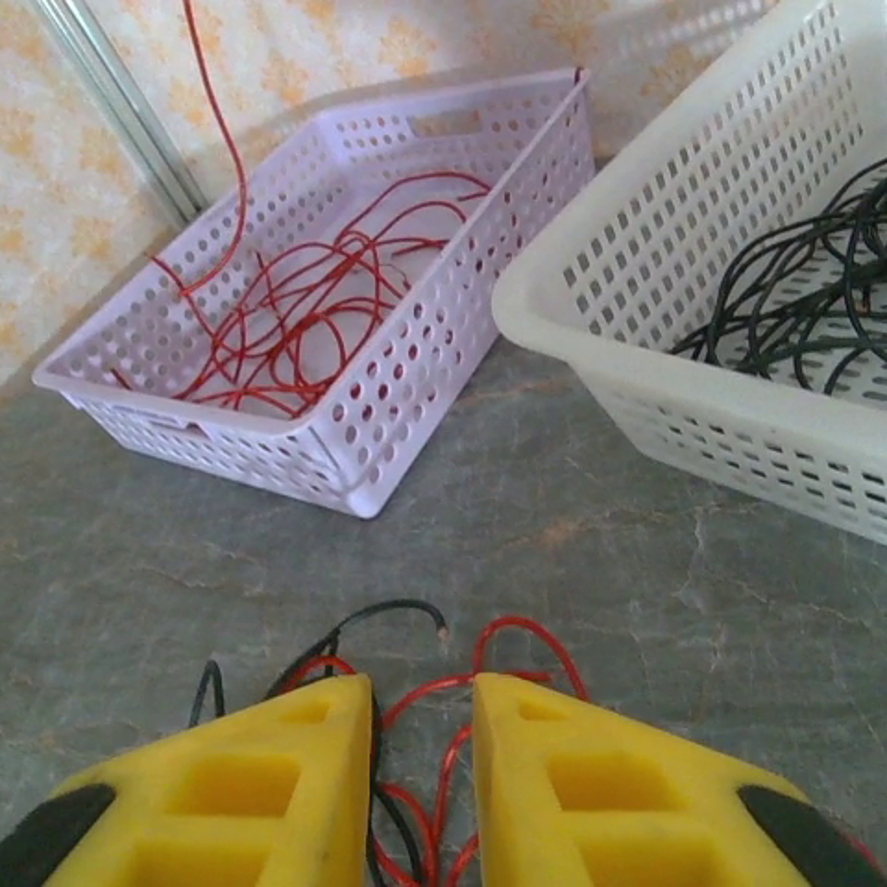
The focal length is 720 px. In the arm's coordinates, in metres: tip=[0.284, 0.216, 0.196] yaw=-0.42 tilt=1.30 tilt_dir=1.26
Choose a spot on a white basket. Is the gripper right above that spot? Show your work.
White basket: pixel (826, 87)
Spot straight below the gripper: below the picture
Error right in the picture ≈ 0.193 m
Error up in the picture ≈ 0.371 m
Picture right, in the arm's axes = (cos(yaw), sin(yaw)) = (cos(-0.42), sin(-0.42)) = (0.913, -0.408)
Picture up, in the arm's axes = (-sin(yaw), cos(yaw)) = (0.408, 0.913)
Move = error right * picture right + error up * picture up = 0.193 * (0.913, -0.408) + 0.371 * (0.408, 0.913) = (0.328, 0.260) m
Goal = tip + move = (0.284, 0.216) + (0.328, 0.260) = (0.612, 0.476) m
Distance to move = sqrt(0.328^2 + 0.260^2) = 0.419 m
Lined up (within 0.02 m)? 0.419 >= 0.02, so no
